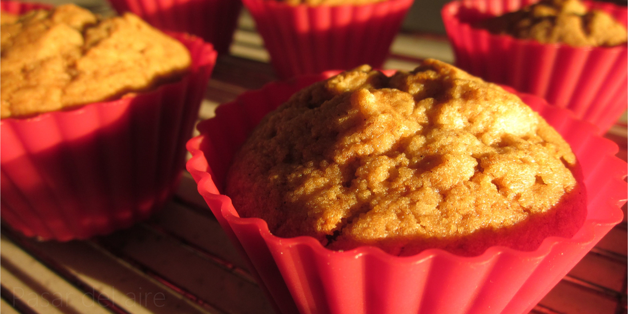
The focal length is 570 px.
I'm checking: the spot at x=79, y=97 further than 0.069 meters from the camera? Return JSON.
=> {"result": true}
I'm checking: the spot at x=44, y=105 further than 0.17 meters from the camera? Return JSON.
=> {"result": false}
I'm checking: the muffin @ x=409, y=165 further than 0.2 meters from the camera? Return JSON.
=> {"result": false}
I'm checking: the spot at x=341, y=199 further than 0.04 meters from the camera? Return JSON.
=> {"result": true}
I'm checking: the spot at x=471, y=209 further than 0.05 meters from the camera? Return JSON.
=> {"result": true}
